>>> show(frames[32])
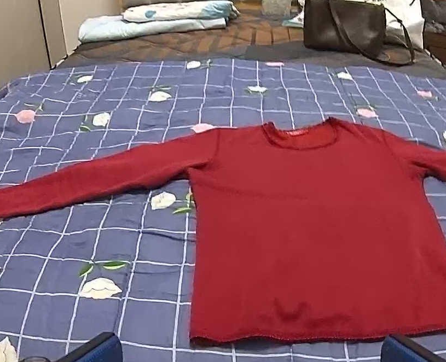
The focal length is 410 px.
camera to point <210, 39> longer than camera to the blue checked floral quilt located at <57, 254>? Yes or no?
yes
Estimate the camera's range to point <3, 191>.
71.4 centimeters
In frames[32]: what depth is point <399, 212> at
62.0 centimeters
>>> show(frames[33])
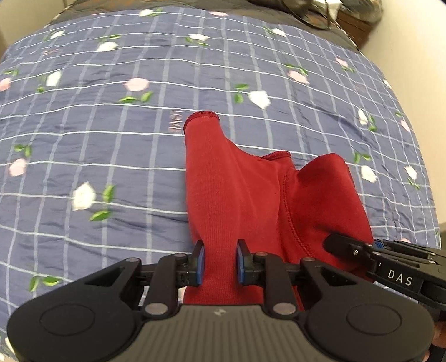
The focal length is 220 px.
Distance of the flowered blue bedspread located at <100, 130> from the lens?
35.8 centimeters
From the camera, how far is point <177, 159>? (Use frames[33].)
35.5 centimeters
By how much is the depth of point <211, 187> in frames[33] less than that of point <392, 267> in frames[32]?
35.4 centimeters
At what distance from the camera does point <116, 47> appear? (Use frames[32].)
154.0 centimeters
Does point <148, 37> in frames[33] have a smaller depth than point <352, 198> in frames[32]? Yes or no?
yes
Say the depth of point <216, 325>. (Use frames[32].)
46.3 centimeters
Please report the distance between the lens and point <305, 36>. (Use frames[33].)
59.8 centimeters
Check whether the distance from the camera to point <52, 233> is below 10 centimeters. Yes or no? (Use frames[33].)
no
